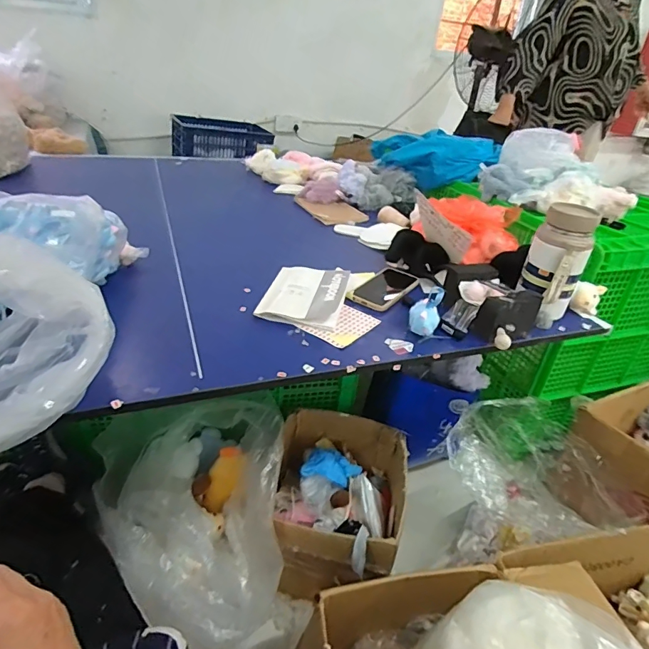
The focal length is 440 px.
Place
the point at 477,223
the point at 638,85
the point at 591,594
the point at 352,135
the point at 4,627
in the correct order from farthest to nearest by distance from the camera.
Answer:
the point at 352,135
the point at 638,85
the point at 477,223
the point at 591,594
the point at 4,627

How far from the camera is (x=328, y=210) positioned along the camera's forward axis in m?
1.244

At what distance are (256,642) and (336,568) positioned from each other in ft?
0.656

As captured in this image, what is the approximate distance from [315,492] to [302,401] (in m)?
0.227

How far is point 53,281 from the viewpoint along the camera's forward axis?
0.511m

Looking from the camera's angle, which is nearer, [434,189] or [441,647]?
[441,647]

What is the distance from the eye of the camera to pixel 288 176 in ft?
4.591

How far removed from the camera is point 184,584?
2.270ft

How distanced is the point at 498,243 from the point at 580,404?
1.464 feet

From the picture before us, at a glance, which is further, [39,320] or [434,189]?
[434,189]

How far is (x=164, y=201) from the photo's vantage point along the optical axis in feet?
3.888

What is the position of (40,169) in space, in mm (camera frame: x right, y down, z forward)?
(-880, -483, 1353)

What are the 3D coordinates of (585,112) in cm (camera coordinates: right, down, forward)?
(95.9, -77.6, 159.5)

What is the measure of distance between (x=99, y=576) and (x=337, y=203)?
104.0cm

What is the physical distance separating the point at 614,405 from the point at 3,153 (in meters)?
1.729

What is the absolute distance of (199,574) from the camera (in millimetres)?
756

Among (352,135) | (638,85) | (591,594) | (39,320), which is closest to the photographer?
(39,320)

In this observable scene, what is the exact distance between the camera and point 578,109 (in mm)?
1598

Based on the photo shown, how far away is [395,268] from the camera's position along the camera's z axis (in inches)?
36.70

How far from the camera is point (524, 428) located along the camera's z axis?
839 millimetres

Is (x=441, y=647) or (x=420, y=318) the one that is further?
(x=420, y=318)

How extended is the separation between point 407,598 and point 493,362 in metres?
0.690

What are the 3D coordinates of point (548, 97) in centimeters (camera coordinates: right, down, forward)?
(83.8, -84.6, 162.4)
